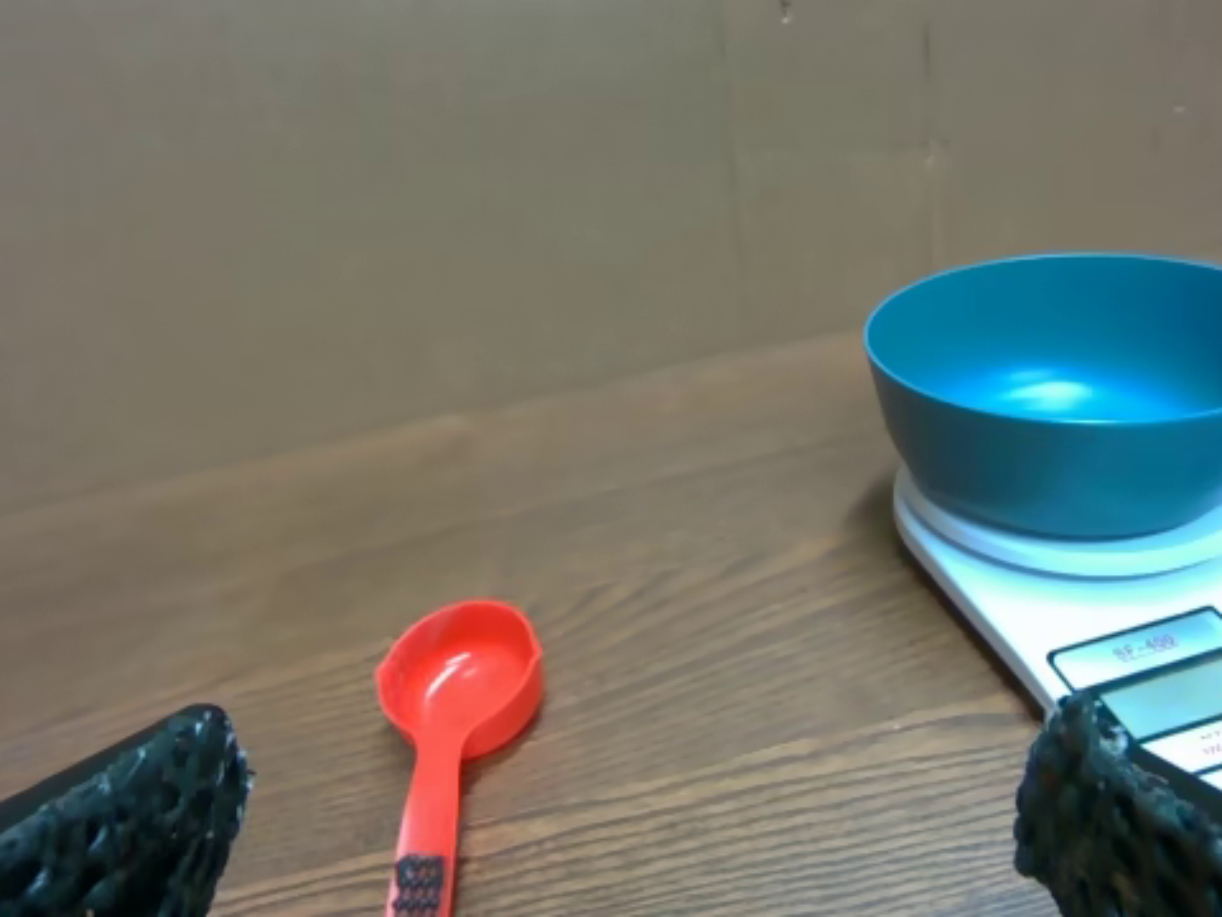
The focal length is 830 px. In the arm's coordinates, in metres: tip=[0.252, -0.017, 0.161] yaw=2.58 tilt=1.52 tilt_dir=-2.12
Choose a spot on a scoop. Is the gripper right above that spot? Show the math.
Scoop: pixel (459, 671)
Spot straight below the gripper: below the image
Error right in the image ≈ -0.102 m
Error up in the image ≈ 0.189 m
Image right, in the arm's axes = (cos(yaw), sin(yaw)) = (cos(2.58), sin(2.58)) = (-0.846, 0.533)
Image up, in the arm's axes = (-sin(yaw), cos(yaw)) = (-0.533, -0.846)
Move = error right × image right + error up × image up = -0.102 × (-0.846, 0.533) + 0.189 × (-0.533, -0.846) = (-0.014, -0.214) m
Target = tip + move = (0.252, -0.017) + (-0.014, -0.214) = (0.238, -0.231) m
Length of the move = √((-0.014)² + (-0.214)²) = 0.214 m
Lined up (within 0.02 m)? 0.214 ≥ 0.02, so no
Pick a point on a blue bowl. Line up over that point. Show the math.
Blue bowl: pixel (1093, 378)
Spot straight below the gripper: below the image
Error right in the image ≈ 0.201 m
Error up in the image ≈ 0.304 m
Image right, in the arm's axes = (cos(yaw), sin(yaw)) = (cos(2.58), sin(2.58)) = (-0.846, 0.533)
Image up, in the arm's axes = (-sin(yaw), cos(yaw)) = (-0.533, -0.846)
Move = error right × image right + error up × image up = 0.201 × (-0.846, 0.533) + 0.304 × (-0.533, -0.846) = (-0.332, -0.150) m
Target = tip + move = (0.252, -0.017) + (-0.332, -0.150) = (-0.080, -0.167) m
Length of the move = √((-0.332)² + (-0.150)²) = 0.364 m
Lined up before the move (within 0.02 m)? 0.364 ≥ 0.02, so no
